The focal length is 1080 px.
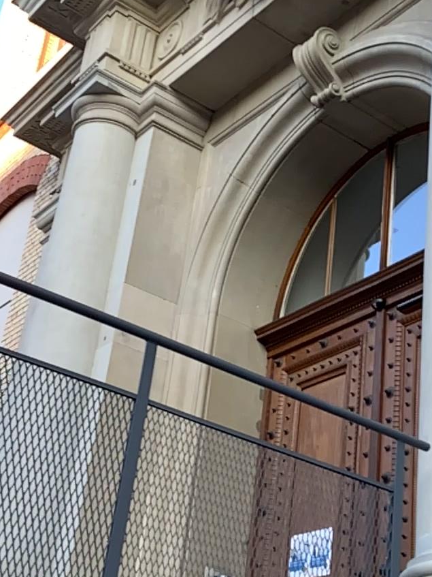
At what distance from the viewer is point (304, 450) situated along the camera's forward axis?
3588 millimetres

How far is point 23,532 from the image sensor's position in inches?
115

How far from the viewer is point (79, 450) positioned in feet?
10.1

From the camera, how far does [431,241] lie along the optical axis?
4.44m

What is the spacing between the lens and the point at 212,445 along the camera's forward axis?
3373 mm
